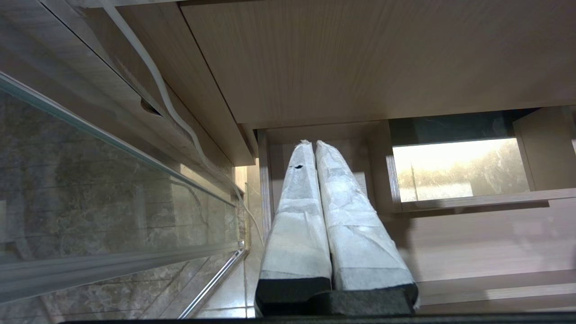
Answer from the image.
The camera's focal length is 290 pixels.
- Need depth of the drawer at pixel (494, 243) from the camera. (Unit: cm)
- 63.3 cm
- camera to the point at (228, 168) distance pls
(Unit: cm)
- 64.3 cm
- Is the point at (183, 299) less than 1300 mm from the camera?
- yes
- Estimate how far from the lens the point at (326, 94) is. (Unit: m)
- 0.389 m
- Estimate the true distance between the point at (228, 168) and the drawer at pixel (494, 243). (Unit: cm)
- 61.5 cm
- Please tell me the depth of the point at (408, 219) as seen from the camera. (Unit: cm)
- 64.2 cm
